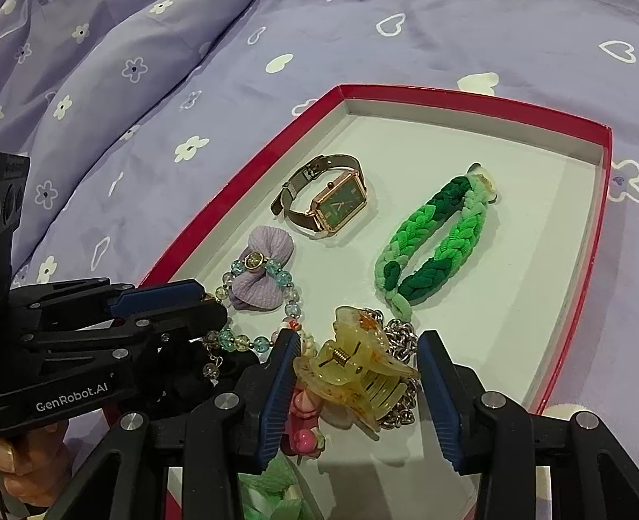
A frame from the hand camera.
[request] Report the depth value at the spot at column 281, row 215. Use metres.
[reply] Its depth is about 0.22 metres.
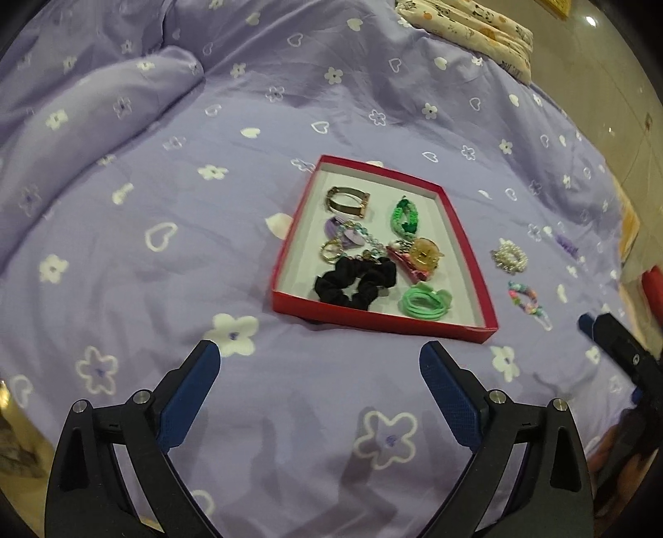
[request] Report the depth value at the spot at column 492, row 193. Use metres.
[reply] Its depth is about 0.46 metres.
